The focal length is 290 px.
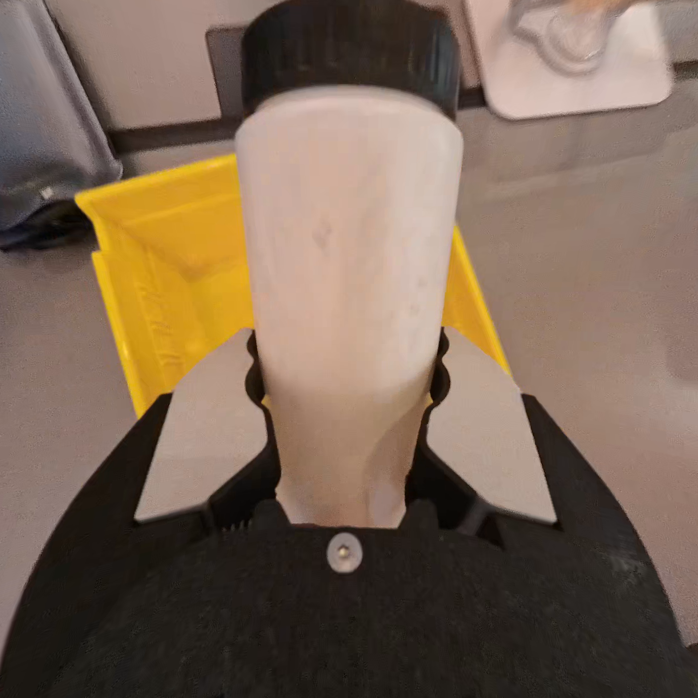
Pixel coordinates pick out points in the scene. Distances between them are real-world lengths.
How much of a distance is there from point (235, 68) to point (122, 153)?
137 millimetres

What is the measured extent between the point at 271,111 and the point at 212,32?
1.175 ft

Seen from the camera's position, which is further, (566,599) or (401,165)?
(401,165)

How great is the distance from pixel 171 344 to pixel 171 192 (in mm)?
98

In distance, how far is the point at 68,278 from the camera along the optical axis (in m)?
0.258

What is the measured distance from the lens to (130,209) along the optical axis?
0.181 metres

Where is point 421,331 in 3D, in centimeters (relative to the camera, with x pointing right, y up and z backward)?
(2.3, 0.5, -9.1)

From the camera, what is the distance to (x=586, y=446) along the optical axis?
293 millimetres

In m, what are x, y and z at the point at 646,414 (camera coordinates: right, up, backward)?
(0.308, -0.068, -0.303)

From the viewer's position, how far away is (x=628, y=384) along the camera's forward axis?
30.4 centimetres

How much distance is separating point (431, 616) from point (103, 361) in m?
0.312

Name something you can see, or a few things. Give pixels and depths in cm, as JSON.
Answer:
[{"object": "grey tabletop", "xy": [566, 245], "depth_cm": 31.0}, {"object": "white bottle", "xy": [347, 264], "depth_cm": 7.7}, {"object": "yellow bin", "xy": [166, 272], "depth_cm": 23.0}]

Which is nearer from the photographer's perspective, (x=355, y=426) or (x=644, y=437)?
(x=355, y=426)

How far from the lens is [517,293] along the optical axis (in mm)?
300

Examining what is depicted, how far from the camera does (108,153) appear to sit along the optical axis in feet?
0.794

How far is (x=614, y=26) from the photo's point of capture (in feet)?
1.090

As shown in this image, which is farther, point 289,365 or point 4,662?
point 289,365

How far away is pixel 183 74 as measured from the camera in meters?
0.283
